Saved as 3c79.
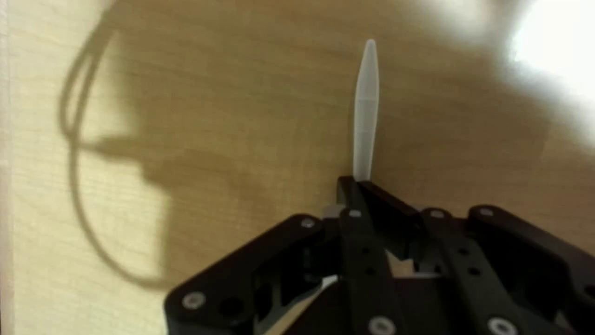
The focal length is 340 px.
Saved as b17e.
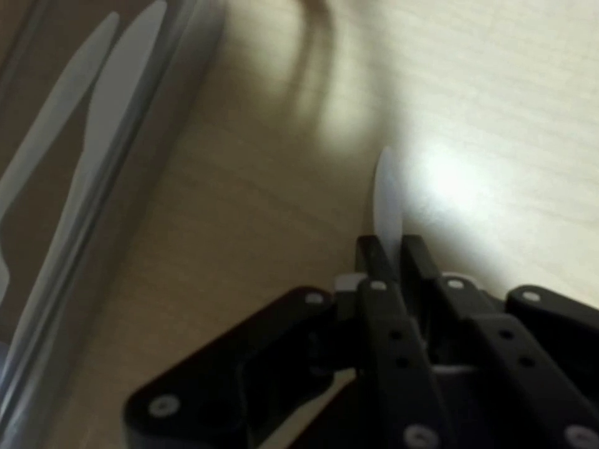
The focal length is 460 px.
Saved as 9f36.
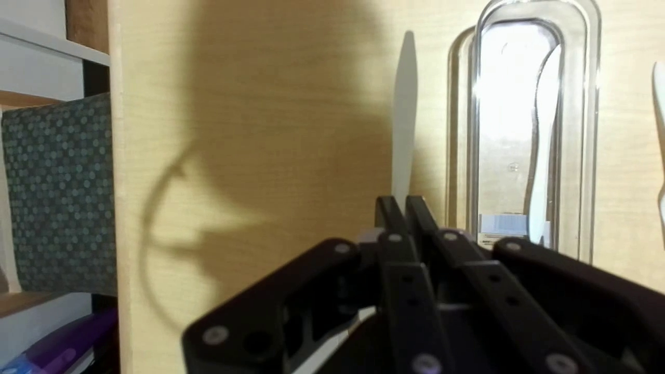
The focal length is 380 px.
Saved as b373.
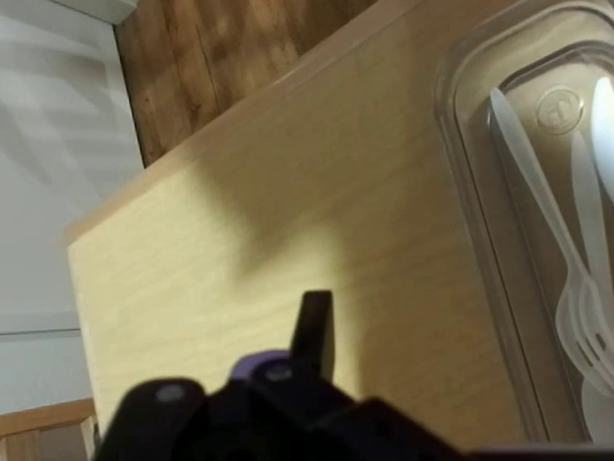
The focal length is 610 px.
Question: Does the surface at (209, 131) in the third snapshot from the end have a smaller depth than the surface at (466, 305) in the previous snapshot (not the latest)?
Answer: No

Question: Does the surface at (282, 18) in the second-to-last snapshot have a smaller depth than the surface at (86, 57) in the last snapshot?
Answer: Yes

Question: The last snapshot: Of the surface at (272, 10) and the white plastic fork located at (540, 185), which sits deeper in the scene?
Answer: surface at (272, 10)

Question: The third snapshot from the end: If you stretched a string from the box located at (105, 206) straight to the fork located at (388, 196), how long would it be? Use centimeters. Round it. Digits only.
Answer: 11

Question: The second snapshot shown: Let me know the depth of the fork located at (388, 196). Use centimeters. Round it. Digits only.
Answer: 19

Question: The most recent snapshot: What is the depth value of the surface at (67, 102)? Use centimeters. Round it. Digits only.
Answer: 162

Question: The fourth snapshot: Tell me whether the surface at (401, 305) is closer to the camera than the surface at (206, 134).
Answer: Yes

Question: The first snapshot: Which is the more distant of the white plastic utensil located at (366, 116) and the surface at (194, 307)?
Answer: white plastic utensil located at (366, 116)

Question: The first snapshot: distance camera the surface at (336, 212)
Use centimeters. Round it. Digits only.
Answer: 14

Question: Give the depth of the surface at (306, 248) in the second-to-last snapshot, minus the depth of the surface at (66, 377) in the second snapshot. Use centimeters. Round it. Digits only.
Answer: 18

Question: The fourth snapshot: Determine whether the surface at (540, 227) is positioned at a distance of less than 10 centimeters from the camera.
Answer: No

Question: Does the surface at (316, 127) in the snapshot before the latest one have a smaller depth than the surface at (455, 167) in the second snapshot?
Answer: No

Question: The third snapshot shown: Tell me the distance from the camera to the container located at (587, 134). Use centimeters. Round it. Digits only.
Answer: 32

